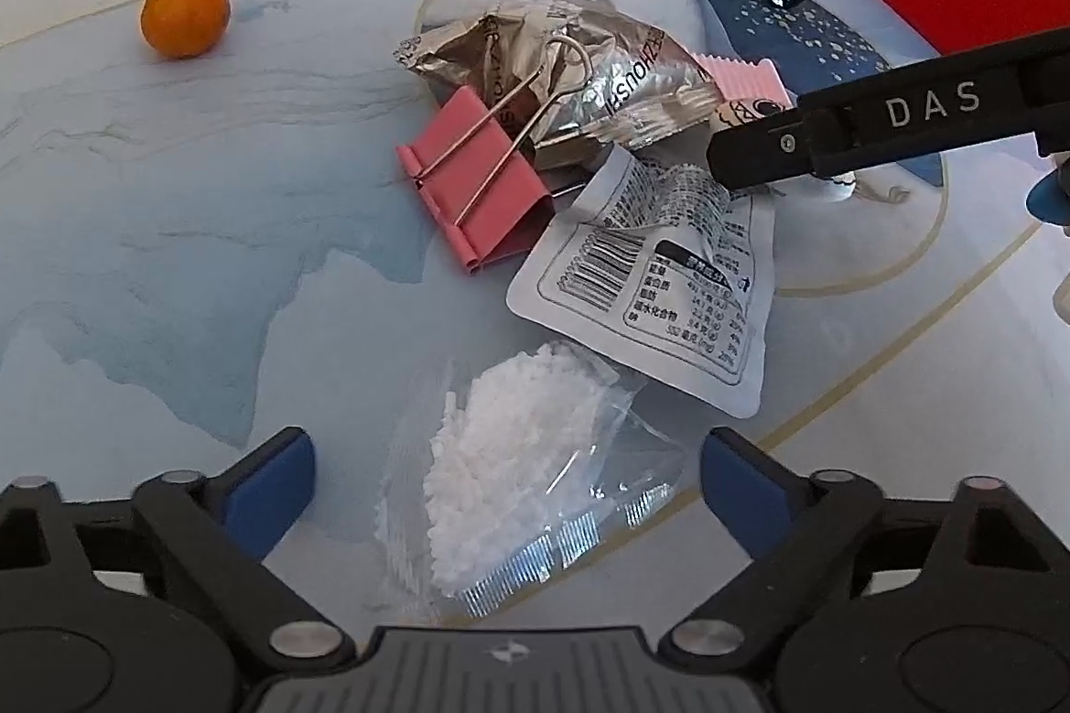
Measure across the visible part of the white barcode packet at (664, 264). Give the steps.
Real size: about 6.6 cm
Endpoints: (558, 214), (768, 313)
Size in the image = sqrt((768 - 558)^2 + (313 - 214)^2) = 232 px
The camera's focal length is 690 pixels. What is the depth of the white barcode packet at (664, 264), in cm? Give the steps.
Distance = focal length * real size / size in the image = 690 * 6.6 / 232 = 19.6 cm
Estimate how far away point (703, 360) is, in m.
0.170
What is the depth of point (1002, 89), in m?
0.127
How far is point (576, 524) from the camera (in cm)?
15.9
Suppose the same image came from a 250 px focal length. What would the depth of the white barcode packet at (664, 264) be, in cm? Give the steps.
Distance = focal length * real size / size in the image = 250 * 6.6 / 232 = 7.1 cm
